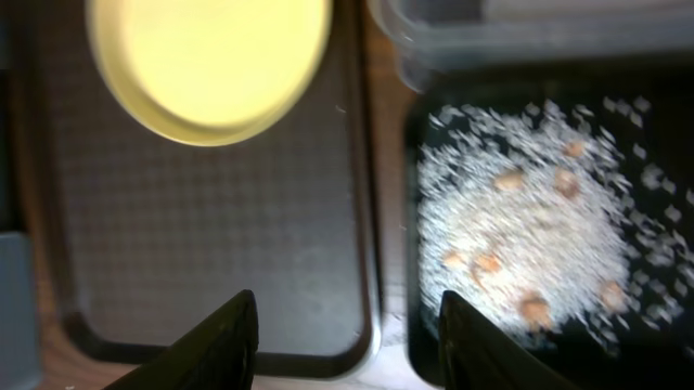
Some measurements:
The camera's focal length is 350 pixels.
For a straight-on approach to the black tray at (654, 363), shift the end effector 197 mm to the right and 119 mm down.
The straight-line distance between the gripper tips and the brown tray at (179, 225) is 239 mm.
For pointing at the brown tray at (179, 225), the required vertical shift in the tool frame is down.
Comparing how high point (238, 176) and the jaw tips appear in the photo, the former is higher.
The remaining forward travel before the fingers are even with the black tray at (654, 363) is 87 mm.
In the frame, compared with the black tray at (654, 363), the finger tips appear higher.
